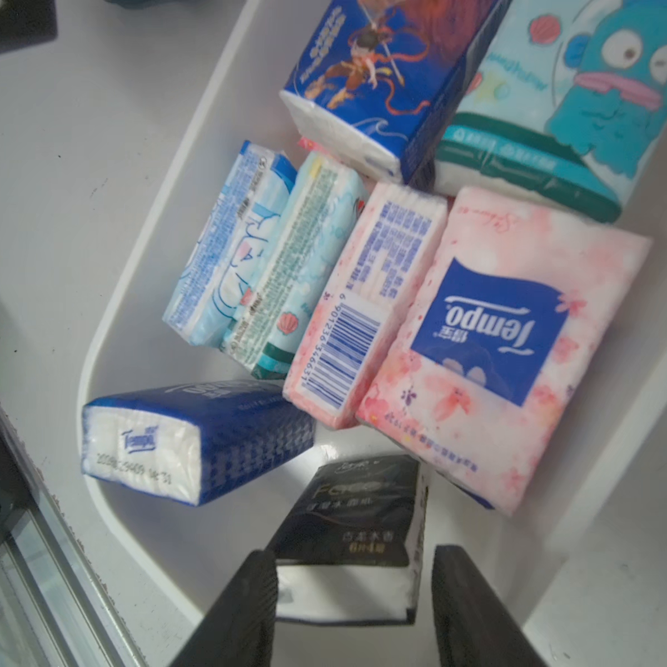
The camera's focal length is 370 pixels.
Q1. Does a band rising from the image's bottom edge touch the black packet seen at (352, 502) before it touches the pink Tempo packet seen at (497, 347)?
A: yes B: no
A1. A

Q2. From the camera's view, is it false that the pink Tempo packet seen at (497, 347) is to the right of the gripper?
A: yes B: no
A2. B

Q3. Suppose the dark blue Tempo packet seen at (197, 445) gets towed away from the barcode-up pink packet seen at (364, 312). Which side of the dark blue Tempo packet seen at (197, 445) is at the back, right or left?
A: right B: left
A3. A

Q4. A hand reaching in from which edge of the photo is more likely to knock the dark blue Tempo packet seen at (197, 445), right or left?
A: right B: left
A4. B

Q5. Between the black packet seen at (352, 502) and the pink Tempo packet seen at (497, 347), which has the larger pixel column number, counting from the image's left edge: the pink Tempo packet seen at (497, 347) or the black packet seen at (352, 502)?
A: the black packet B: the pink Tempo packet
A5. B

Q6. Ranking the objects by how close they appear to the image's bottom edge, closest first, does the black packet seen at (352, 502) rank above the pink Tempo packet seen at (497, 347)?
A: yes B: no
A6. A

